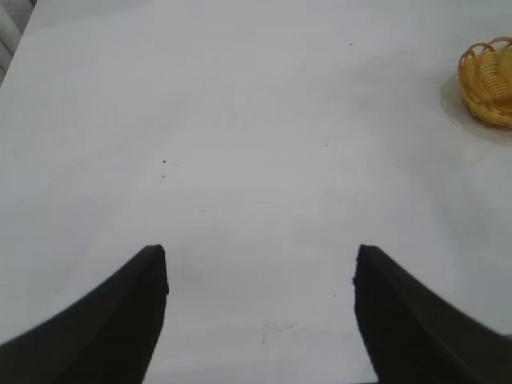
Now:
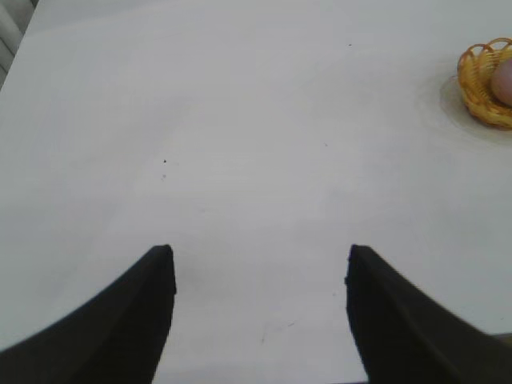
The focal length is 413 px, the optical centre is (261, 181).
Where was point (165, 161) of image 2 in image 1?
[164, 161]
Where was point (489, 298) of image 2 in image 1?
[491, 299]
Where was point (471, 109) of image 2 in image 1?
[472, 109]
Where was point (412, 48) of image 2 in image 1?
[413, 48]
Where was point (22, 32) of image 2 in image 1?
[20, 32]
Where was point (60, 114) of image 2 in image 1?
[59, 114]
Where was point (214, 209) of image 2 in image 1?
[214, 209]
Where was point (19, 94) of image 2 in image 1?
[18, 93]
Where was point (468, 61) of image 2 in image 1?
[469, 60]
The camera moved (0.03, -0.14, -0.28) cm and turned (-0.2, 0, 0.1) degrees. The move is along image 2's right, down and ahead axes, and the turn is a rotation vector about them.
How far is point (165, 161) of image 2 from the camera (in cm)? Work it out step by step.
Match in image 1: (164, 161)
Lens distortion: small
Without the rotation = (164, 161) rotated by (0.2, 0, -0.1) degrees = (164, 160)
Shift in x = 164 - 165 = -1 px, too small to triangulate
Estimated depth: about 43.2 cm
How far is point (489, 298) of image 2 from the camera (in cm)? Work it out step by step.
Match in image 1: (491, 299)
Lens distortion: small
Without the rotation = (491, 299) rotated by (0.2, 0, -0.1) degrees = (491, 297)
Shift in x = 491 - 489 = 2 px, too small to triangulate
Estimated depth: about 34.5 cm
